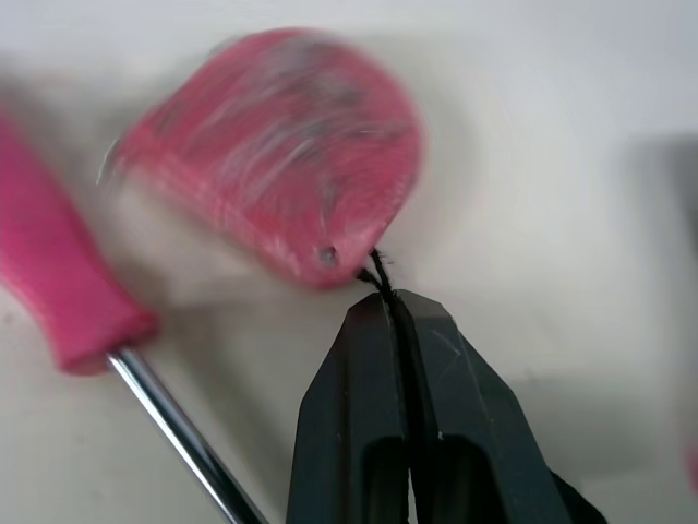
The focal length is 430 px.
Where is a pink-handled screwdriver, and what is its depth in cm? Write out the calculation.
Location: (55, 268)
Endpoints: (63, 369), (144, 310)
Size in pixels = √((144 − 63)² + (369 − 310)²) = 100 px
True size ≈ 2.0 cm
Distance = focal length × true size / size in pixels = 430 × 2.0 / 100 = 8.6 cm
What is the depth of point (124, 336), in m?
0.081
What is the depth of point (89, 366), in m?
0.083
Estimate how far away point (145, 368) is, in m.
0.083
